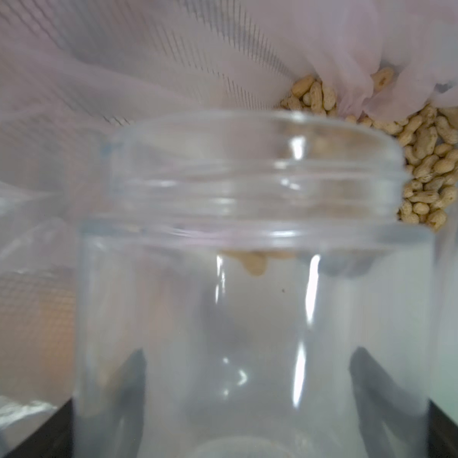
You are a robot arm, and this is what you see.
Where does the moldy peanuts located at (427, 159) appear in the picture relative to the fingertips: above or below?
above
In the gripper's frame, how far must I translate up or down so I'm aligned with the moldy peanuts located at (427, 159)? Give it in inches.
up: 1.4
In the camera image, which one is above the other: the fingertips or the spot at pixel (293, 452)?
the fingertips
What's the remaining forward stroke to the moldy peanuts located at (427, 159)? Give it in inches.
5.9
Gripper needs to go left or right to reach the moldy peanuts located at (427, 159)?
right
